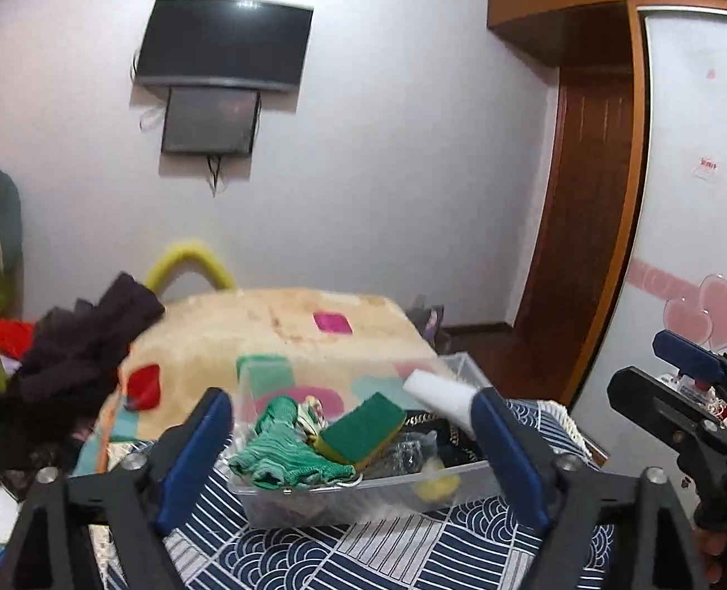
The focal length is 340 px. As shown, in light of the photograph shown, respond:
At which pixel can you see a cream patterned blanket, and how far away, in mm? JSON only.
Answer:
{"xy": [285, 331], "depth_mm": 755}

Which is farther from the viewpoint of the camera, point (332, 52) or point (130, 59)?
point (332, 52)

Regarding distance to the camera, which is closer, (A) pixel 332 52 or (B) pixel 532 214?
(A) pixel 332 52

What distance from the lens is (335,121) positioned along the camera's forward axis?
1.460 metres

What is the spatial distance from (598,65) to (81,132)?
2893 mm

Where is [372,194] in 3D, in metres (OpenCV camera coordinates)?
(0.045, -0.505, 1.670)

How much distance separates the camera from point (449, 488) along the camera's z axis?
249 millimetres

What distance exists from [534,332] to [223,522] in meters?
2.376

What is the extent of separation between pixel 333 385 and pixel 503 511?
0.754 ft

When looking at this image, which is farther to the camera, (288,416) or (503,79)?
(503,79)

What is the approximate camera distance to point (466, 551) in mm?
230

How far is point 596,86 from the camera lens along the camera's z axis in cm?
152.1

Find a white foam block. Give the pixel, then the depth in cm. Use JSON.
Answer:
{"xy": [435, 389], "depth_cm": 31.3}

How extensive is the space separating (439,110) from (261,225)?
3.704ft

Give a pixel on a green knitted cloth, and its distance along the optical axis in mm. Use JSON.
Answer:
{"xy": [285, 452], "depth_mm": 213}

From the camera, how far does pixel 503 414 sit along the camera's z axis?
0.097 meters

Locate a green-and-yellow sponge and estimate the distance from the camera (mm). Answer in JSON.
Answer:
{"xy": [363, 430], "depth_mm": 246}

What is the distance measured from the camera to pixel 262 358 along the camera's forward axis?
610 mm

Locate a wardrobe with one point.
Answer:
(713, 191)

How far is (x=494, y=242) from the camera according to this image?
2133mm

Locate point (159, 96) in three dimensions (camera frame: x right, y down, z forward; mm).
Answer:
(-863, -857, 1090)

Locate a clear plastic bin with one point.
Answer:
(379, 489)

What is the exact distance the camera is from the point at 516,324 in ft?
7.730
